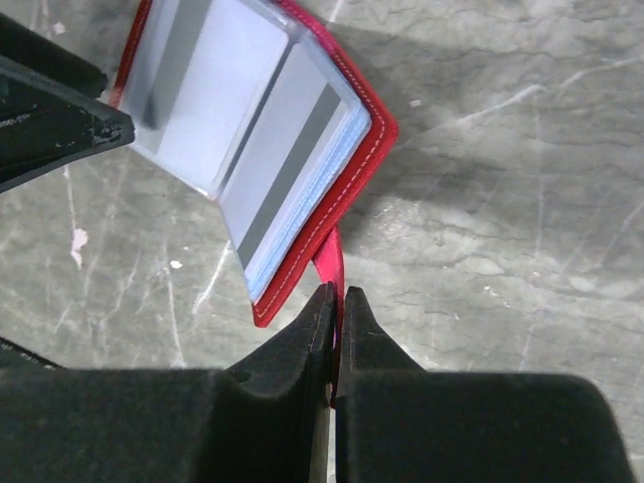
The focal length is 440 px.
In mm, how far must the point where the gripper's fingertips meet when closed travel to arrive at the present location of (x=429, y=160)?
73

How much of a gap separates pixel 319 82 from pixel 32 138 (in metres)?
0.116

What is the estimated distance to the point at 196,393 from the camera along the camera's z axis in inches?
1.30

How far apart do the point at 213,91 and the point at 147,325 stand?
177 millimetres

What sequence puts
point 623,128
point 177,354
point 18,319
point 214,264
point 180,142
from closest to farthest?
1. point 623,128
2. point 180,142
3. point 214,264
4. point 177,354
5. point 18,319

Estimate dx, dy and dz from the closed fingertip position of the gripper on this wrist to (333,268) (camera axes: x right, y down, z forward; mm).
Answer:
(-3, -9, 2)

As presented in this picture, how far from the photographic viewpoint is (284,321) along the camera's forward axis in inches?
9.81

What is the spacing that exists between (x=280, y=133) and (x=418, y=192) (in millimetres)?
64

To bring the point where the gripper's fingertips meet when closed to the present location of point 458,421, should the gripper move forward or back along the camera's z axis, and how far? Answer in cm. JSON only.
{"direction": "back", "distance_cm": 11.9}

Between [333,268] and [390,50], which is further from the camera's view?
[390,50]

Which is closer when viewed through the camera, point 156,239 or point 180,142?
point 180,142

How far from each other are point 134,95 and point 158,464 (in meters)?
0.226

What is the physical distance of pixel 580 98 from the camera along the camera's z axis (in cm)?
15.0

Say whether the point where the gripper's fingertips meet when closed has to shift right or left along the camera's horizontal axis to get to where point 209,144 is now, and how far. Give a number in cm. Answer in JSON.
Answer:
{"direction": "left", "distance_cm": 5.9}

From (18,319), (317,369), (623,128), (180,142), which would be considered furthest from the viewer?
(18,319)

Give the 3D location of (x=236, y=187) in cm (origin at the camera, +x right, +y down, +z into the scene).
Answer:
(-3.8, -2.5, 20.3)

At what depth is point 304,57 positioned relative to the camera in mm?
169

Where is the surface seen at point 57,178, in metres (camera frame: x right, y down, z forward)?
(-0.168, -0.040, 0.291)

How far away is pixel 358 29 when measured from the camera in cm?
17.7

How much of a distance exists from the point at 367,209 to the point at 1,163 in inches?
5.83

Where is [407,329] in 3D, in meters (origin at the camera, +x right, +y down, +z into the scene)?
(0.043, 0.044, 0.215)

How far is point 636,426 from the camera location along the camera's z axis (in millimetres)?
180

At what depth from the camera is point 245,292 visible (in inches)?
10.00

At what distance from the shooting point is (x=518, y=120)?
0.530 ft

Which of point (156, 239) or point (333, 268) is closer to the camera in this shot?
point (333, 268)

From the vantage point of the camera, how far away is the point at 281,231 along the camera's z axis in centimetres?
16.9

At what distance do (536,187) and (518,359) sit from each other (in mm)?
81
